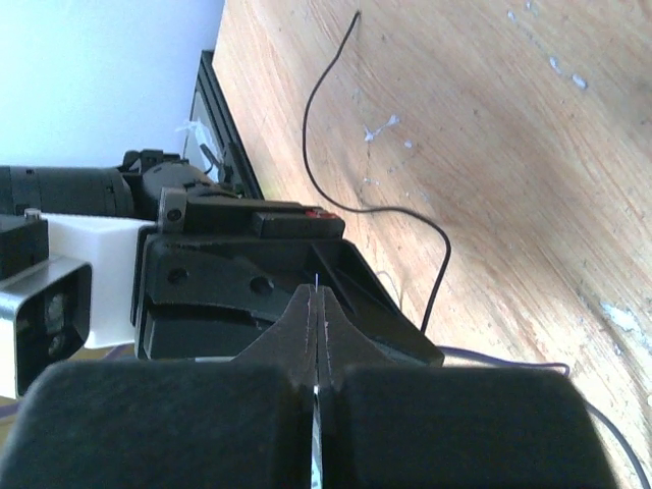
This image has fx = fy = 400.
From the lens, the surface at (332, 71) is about 34.4 centimeters away.
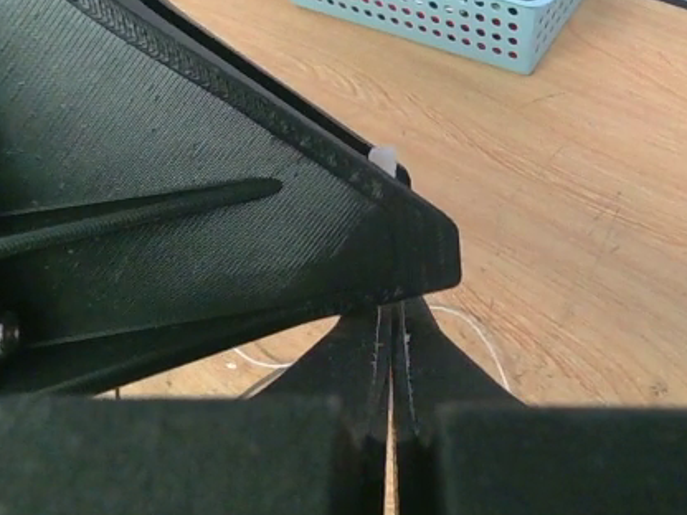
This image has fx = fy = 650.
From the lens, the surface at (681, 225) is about 43.6 centimeters away.
